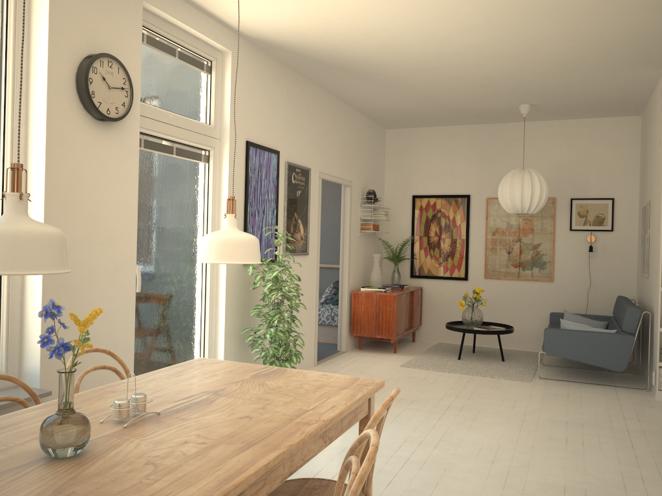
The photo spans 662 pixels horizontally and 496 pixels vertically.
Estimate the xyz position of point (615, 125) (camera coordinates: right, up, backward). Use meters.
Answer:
(3.43, 1.42, -6.90)

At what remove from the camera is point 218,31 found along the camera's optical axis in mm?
4228

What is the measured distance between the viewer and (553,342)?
5.53 m

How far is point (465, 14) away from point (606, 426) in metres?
3.14

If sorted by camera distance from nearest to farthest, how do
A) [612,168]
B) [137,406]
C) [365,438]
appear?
1. [365,438]
2. [137,406]
3. [612,168]

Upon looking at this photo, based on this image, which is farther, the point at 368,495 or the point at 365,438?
the point at 368,495

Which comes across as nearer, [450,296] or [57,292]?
[57,292]

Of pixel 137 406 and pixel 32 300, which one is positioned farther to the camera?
pixel 32 300

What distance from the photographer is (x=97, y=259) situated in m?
3.21

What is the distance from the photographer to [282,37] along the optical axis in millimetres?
4483

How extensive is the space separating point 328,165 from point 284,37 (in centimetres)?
188

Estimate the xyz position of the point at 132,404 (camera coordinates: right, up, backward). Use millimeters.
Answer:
(-604, -489, -1742)

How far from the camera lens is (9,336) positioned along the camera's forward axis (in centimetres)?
287

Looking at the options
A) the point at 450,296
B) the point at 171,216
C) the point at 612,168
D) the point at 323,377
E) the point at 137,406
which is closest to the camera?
the point at 137,406

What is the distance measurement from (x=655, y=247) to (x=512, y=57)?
2.25 metres

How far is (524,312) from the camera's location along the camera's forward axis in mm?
7291

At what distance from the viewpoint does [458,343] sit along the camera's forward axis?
299 inches

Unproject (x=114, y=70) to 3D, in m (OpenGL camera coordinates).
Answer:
(-1.21, 0.97, -3.20)

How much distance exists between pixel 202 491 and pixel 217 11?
11.7 feet

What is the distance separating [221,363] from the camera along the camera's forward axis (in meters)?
2.52

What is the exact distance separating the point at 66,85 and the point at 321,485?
2.35 metres

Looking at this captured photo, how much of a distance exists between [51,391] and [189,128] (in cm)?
201

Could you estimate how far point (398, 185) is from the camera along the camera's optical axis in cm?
795
